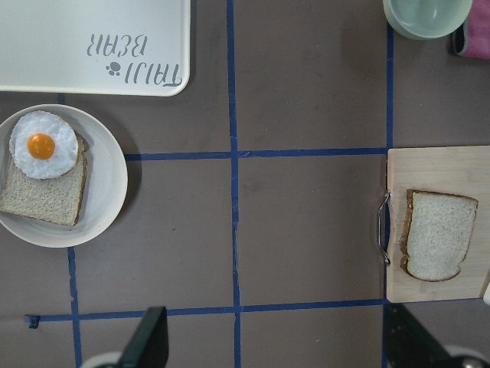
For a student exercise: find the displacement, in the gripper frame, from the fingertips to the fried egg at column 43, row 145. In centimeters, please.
left 28.7 centimeters; up 7.4 centimeters; forward 32.9 centimeters
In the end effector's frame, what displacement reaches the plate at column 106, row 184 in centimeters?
left 21.7 centimeters; up 1.8 centimeters; forward 35.9 centimeters
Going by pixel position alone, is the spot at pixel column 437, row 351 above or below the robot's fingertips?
below
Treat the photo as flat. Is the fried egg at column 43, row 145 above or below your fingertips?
above
